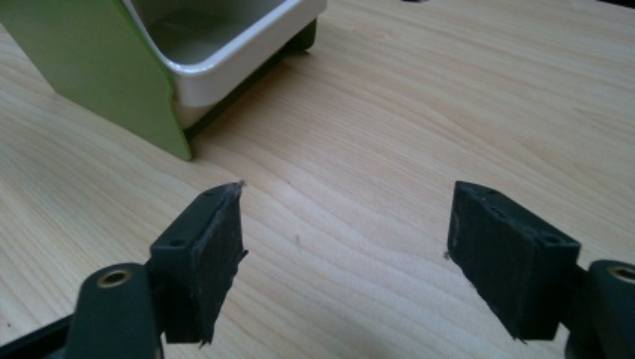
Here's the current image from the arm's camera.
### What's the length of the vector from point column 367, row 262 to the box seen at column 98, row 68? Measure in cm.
17.4cm

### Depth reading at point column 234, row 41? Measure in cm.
15.7cm

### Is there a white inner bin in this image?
Yep

